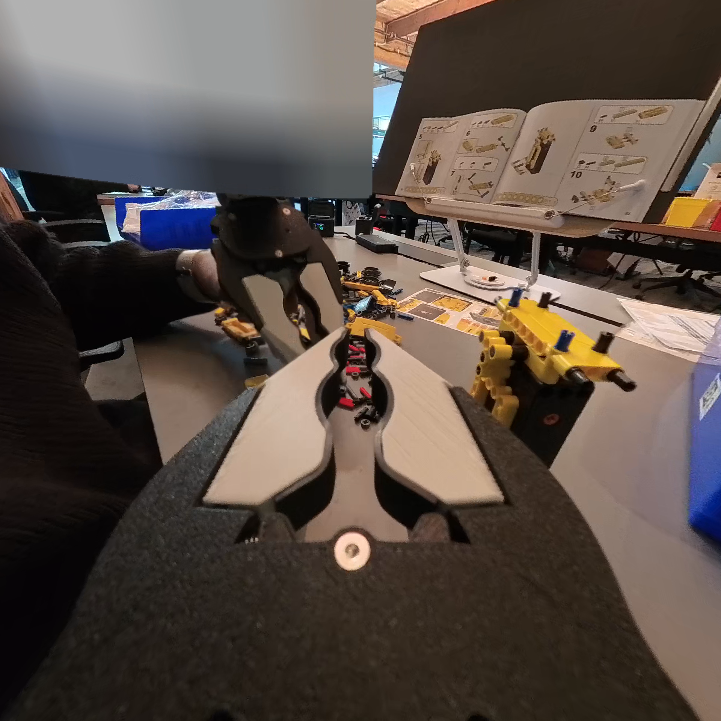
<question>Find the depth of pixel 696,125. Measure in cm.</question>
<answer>About 32.5 cm</answer>
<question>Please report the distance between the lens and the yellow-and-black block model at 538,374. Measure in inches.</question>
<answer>About 5.3 in</answer>
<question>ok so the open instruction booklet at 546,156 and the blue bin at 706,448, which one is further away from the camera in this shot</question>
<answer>The open instruction booklet</answer>
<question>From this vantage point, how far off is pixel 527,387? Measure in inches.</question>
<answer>About 5.6 in</answer>
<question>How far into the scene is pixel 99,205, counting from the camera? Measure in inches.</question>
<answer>About 65.2 in</answer>
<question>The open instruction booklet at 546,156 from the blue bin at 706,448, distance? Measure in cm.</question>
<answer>About 38.5 cm</answer>
